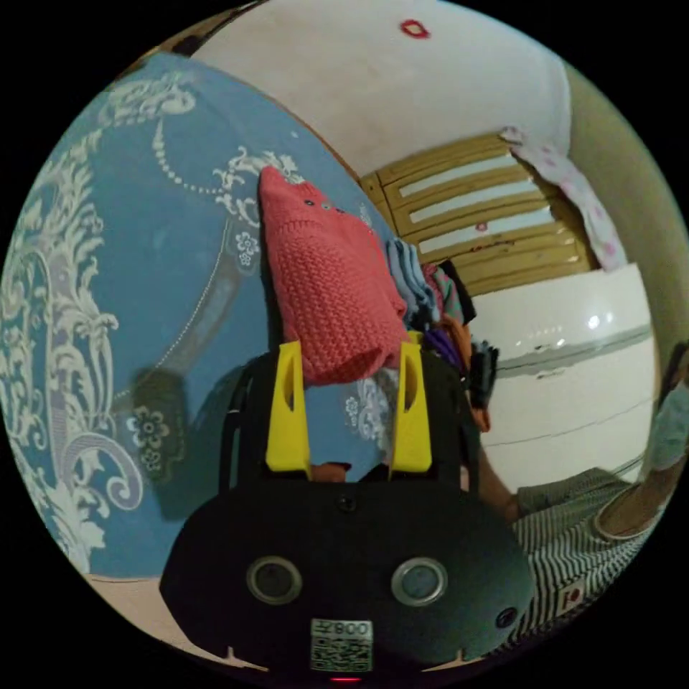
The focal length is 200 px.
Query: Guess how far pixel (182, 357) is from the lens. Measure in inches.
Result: approximately 8.7 inches
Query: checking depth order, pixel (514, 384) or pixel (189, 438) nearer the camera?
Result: pixel (189, 438)
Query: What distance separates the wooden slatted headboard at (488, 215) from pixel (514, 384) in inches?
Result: approximately 78.7 inches
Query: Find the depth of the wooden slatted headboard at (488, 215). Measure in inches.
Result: approximately 69.2 inches
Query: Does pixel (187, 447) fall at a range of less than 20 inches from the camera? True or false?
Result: true
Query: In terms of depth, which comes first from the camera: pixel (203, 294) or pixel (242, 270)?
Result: pixel (203, 294)
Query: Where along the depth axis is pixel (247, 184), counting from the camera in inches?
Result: approximately 13.1 inches
